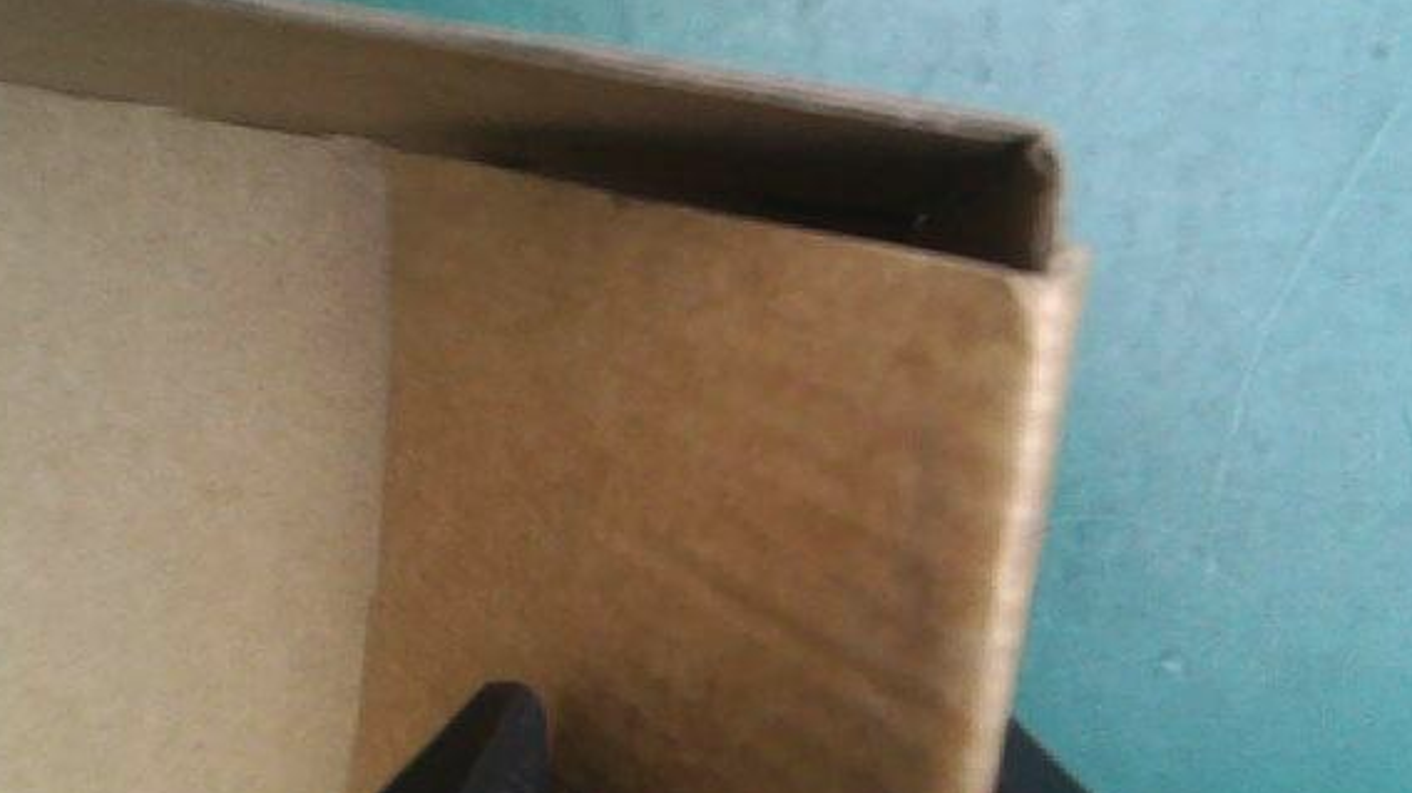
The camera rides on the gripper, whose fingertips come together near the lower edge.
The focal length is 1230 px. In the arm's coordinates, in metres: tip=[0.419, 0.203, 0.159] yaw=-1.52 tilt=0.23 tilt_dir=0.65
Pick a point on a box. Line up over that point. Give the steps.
Box: at (394, 361)
Going straight down, the gripper lands at: (734, 774)
Gap right in the picture ≈ -0.057 m
Gap up in the picture ≈ 0.034 m
Picture right, in the arm's axes = (cos(yaw), sin(yaw)) = (cos(-1.52), sin(-1.52)) = (0.051, -0.999)
Picture up, in the arm's axes = (-sin(yaw), cos(yaw)) = (0.999, 0.051)
Move = gap right * picture right + gap up * picture up = -0.057 * (0.051, -0.999) + 0.034 * (0.999, 0.051) = (0.031, 0.059) m
New position = tip + move = (0.419, 0.203) + (0.031, 0.059) = (0.450, 0.262) m
Length of the move = sqrt(0.031^2 + 0.059^2) = 0.067 m
Lined up before the move (within 0.02 m)? 0.067 >= 0.02, so no
